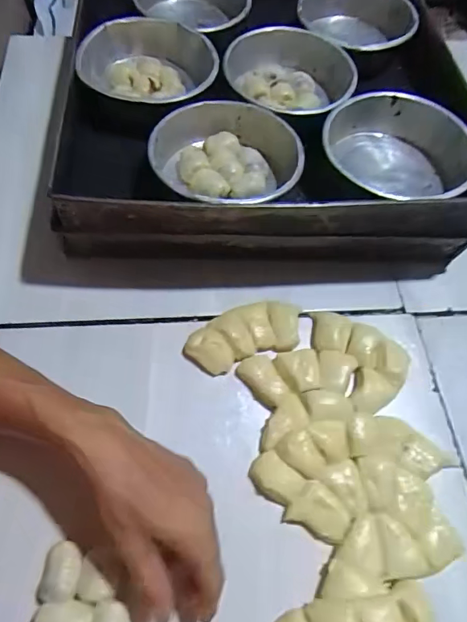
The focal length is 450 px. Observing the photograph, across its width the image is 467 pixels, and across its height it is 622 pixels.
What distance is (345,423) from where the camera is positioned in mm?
432

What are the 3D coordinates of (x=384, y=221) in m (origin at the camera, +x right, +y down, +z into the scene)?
(0.150, -0.091, 0.456)

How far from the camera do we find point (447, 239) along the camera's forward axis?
497 mm

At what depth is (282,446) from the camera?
417 mm

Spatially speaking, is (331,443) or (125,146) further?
(125,146)

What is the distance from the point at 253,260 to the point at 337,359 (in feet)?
0.472

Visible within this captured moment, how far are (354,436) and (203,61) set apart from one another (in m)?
0.472

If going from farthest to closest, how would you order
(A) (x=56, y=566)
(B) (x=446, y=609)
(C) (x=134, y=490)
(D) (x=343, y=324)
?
(D) (x=343, y=324)
(B) (x=446, y=609)
(A) (x=56, y=566)
(C) (x=134, y=490)

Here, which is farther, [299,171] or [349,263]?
[349,263]

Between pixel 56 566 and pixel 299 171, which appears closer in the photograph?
pixel 56 566

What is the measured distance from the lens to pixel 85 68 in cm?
53.2

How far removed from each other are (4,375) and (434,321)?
1.450ft

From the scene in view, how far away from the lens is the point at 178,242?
46.5cm

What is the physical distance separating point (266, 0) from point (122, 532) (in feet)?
2.709

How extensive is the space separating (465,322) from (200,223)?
1.048ft

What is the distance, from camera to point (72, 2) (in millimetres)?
1514

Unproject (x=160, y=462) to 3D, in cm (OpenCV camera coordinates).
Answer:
(-5.4, 11.1, 33.4)

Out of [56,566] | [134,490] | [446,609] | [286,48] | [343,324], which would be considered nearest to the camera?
[134,490]

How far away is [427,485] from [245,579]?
219mm

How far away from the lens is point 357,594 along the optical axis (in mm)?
372

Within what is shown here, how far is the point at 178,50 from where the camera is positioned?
55.0cm

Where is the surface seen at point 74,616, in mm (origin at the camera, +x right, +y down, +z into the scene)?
(-121, 230, 344)

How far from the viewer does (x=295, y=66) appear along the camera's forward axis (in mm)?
566
